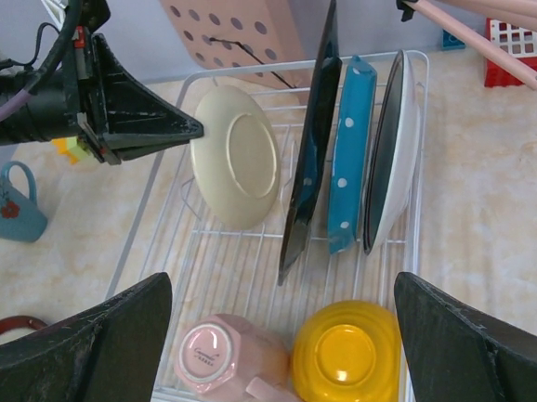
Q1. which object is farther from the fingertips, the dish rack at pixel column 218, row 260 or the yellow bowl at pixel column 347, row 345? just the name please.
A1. dish rack

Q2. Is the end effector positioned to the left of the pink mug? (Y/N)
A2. N.

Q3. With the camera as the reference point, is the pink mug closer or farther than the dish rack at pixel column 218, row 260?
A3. closer

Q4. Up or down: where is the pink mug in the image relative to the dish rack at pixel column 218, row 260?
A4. down

